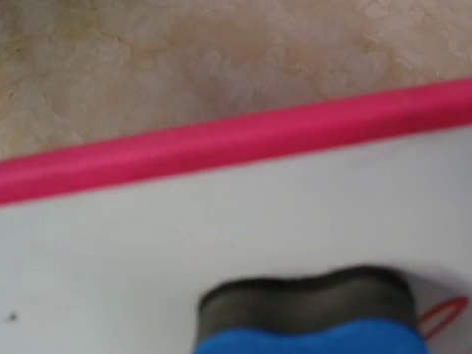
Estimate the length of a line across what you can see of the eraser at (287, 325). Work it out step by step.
True size ≈ 3.4 cm
Edge pixels: (199, 325), (416, 325)
Size in the image = 416 - 199 = 217 px
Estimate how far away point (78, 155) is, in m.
0.070
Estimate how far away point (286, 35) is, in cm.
38.1
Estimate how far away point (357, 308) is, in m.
0.076
